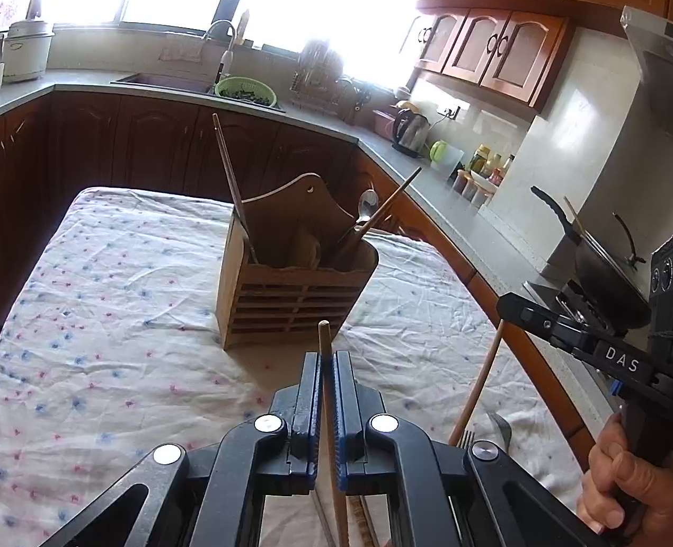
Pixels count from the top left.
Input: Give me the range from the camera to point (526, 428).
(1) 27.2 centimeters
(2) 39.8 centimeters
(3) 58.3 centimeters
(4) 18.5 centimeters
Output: 2
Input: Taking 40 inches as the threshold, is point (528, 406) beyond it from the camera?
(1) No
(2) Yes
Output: 1
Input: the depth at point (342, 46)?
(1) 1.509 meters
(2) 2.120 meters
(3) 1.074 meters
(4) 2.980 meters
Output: 1
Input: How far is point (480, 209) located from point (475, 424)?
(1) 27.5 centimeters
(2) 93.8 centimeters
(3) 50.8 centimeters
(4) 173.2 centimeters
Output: 2
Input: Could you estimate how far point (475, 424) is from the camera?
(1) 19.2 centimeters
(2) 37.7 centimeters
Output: 2
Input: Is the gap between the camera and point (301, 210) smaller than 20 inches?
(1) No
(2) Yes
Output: 2
